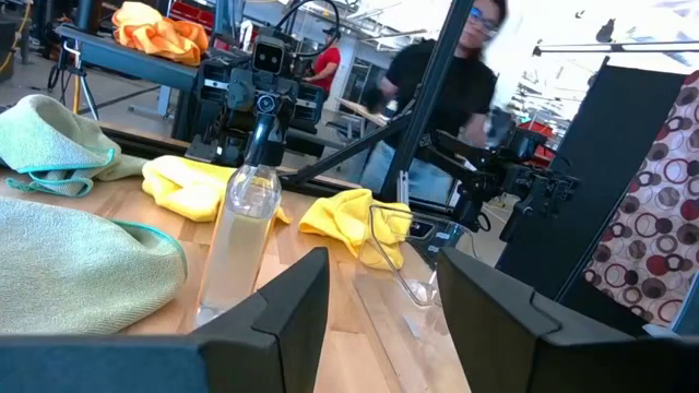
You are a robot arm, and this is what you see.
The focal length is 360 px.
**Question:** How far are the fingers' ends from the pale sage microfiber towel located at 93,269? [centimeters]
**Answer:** The pale sage microfiber towel located at 93,269 is 31.8 centimeters away.

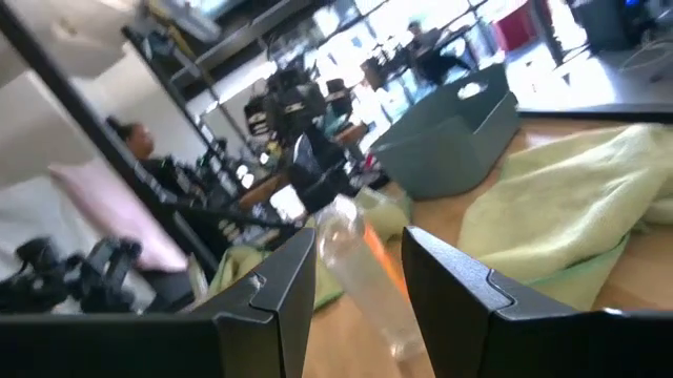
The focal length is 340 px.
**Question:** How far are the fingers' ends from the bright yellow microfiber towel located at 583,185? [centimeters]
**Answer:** The bright yellow microfiber towel located at 583,185 is 31.1 centimeters away.

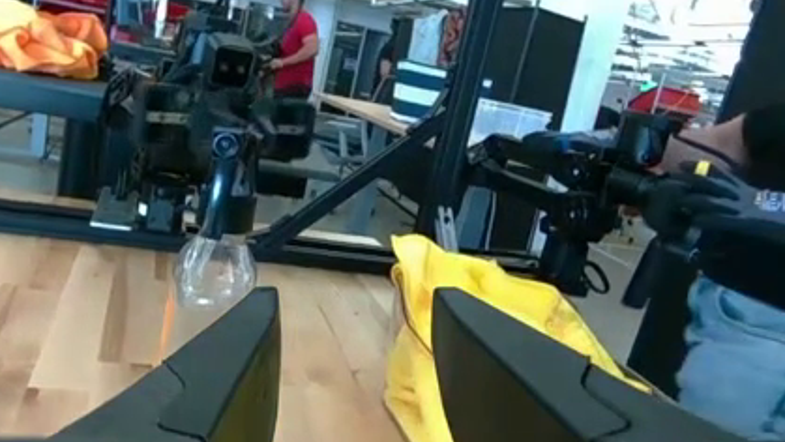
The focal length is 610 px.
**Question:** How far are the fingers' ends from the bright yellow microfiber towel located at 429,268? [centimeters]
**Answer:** The bright yellow microfiber towel located at 429,268 is 40.5 centimeters away.

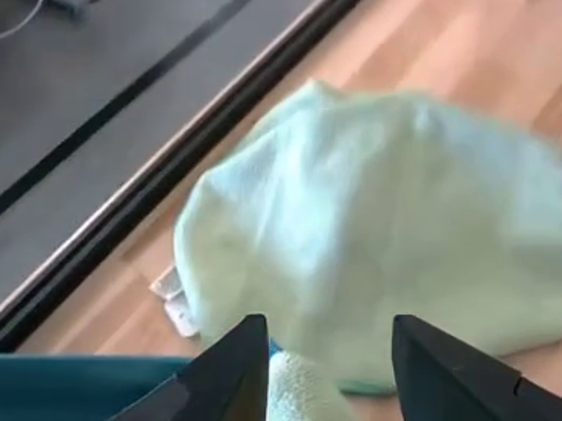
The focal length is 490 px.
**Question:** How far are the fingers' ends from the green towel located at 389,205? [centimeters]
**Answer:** The green towel located at 389,205 is 24.7 centimeters away.

